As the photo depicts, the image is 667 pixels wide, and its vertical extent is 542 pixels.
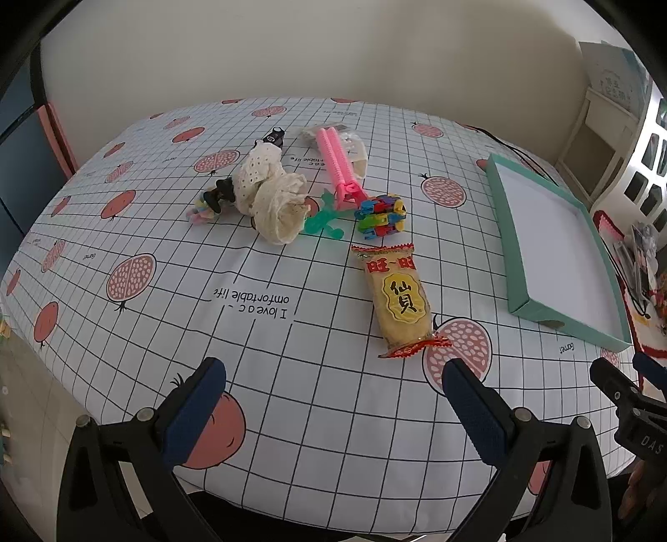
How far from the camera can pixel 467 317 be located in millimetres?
199

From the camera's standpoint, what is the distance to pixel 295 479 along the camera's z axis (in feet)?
0.43

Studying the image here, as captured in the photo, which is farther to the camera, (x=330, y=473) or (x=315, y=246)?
(x=315, y=246)

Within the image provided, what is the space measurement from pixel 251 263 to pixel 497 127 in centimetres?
76.0

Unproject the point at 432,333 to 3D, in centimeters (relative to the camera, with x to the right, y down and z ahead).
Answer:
(7.2, 3.3, 17.4)

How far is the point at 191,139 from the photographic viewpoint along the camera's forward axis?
380 mm

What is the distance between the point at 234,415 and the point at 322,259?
148mm

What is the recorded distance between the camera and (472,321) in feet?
0.65

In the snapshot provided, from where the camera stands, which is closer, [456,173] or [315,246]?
[315,246]

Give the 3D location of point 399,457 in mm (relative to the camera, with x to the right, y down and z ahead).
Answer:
(46, 115, 141)

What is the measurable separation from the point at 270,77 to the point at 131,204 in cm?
49.2

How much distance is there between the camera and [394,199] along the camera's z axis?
0.22m

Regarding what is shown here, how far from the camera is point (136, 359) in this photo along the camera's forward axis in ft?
0.55

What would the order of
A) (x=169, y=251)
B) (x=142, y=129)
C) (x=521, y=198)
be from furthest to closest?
(x=142, y=129) → (x=521, y=198) → (x=169, y=251)

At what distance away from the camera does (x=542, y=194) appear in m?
0.32

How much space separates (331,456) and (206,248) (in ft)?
0.70

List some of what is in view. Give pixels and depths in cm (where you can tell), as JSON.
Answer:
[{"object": "crumpled cream lace cloth", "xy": [269, 192]}, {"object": "long pink plastic comb-like clip", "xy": [338, 167], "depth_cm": 23.4}]

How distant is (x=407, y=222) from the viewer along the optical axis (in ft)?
0.84
